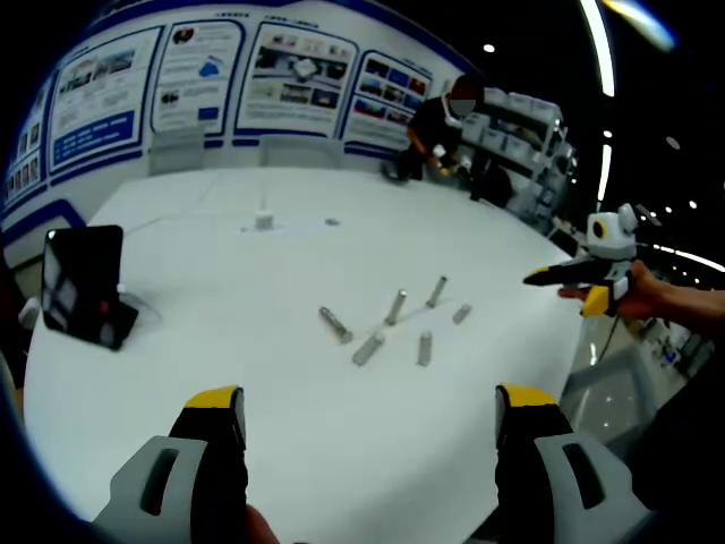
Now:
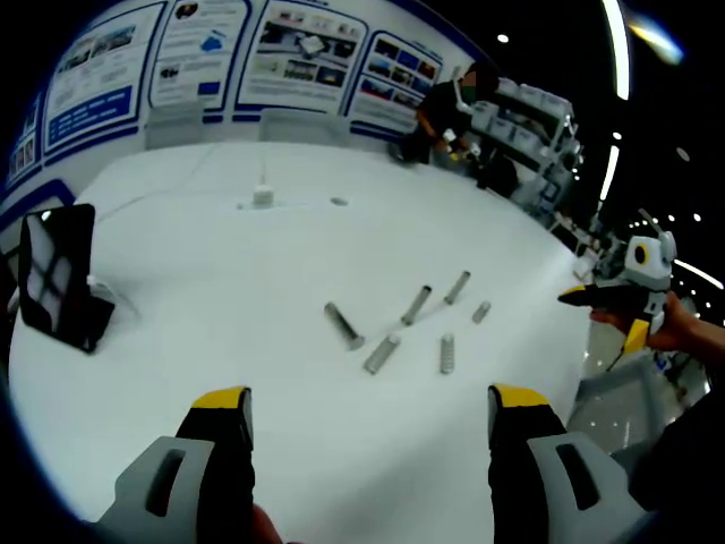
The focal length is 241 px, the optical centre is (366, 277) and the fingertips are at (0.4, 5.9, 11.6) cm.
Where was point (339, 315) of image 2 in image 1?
[330, 316]
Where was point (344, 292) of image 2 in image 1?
[336, 298]
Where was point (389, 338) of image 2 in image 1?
[375, 336]
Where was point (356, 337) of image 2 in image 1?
[345, 333]
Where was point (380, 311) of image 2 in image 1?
[367, 310]
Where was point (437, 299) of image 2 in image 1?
[418, 303]
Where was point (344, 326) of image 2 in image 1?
[335, 325]
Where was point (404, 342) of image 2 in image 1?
[389, 340]
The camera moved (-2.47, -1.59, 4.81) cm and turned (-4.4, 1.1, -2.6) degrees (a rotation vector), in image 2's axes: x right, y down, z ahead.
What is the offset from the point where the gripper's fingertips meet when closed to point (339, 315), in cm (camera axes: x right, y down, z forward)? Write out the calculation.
Match in image 1: (330, 316)
Lens distortion: small
With the camera's turn undone = (330, 316) rotated by (4.4, -1.1, 2.6) degrees = (324, 296)
Shift in y = 296 - 315 = -19 px
Pixels from centre = 296 - 277 = 19 px
Depth = (focal length * move down - pixels from centre * move ahead) / shift = (241 * (-1.59) - 19 * 4.81) / (-19) = (-383.19 - 91.39) / (-19) = -474.58 / (-19) = 25.0 cm
Right of the camera = (x - centre x) * depth / focal length = (339 - 366) * 25.0 / 241 = -2.8 cm
Down from the camera = (y - centre y) * depth / focal length = (315 - 277) * 25.0 / 241 = 3.9 cm
Offset = (right, down, depth) - fingertips = (-2.8, 3.9, 25.0) - (0.4, 5.9, 11.6) = (-3.2, -2.0, 13.4) cm
Between the fingers? no
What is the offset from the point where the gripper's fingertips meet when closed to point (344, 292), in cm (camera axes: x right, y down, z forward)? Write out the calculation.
Match in image 1: (336, 298)
Lens distortion: too large to triangulate
Estimated depth ~ 29.8 cm
Right of the camera = (x - centre x) * depth / focal length = (344 - 366) * 29.8 / 241 = -2.7 cm
Down from the camera = (y - centre y) * depth / focal length = (292 - 277) * 29.8 / 241 = 1.9 cm
Offset = (right, down, depth) - fingertips = (-2.7, 1.9, 29.8) - (0.4, 5.9, 11.6) = (-3.1, -4.0, 18.2) cm
Between the fingers? no
